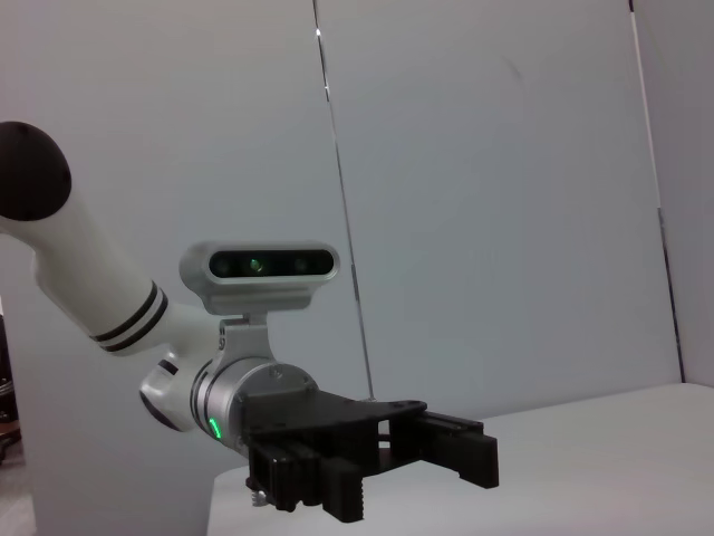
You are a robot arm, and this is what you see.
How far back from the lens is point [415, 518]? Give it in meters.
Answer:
0.587
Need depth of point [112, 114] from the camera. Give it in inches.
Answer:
31.5
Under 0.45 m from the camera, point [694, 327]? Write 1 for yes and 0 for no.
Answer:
0
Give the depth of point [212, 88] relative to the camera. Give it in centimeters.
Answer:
82.0
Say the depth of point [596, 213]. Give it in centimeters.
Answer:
89.5
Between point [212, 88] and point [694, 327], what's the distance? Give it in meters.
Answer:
0.682
